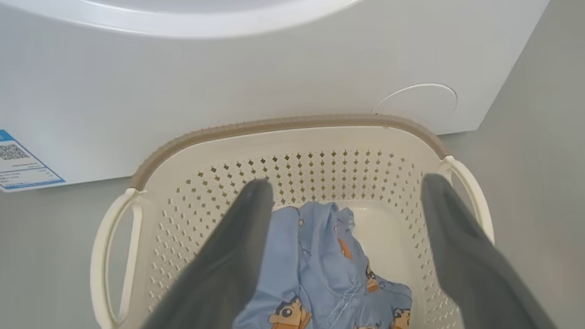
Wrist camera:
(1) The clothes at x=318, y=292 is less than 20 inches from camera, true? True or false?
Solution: true
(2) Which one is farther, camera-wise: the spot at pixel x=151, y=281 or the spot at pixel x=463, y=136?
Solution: spot at pixel x=463, y=136
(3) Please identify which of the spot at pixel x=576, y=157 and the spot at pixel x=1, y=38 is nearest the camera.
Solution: spot at pixel x=1, y=38
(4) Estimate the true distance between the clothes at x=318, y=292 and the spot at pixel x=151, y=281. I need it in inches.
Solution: 5.4
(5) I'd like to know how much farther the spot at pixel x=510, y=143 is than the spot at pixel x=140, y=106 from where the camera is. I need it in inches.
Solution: 4.2
